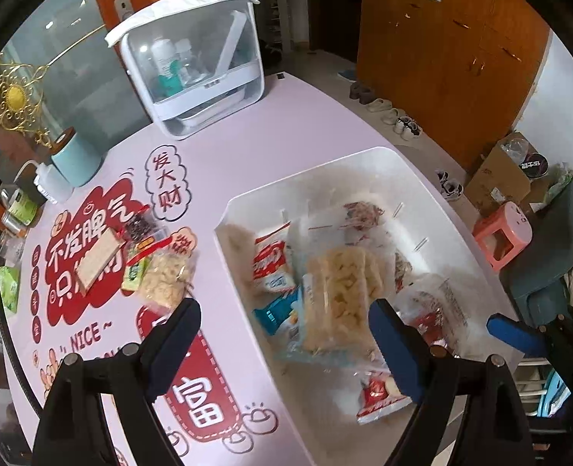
Taking depth into account, the puffed snack bag at pixel x=167, y=280 and the red cookie packet at pixel x=270, y=262 are 14 cm apart.
Comparing the green packet at pixel x=136, y=276 and the white storage box at pixel x=199, y=78, the smaller distance from the camera belongs to the green packet.
The z-distance from the camera to the puffed snack bag at pixel x=167, y=280 is 27 cm.
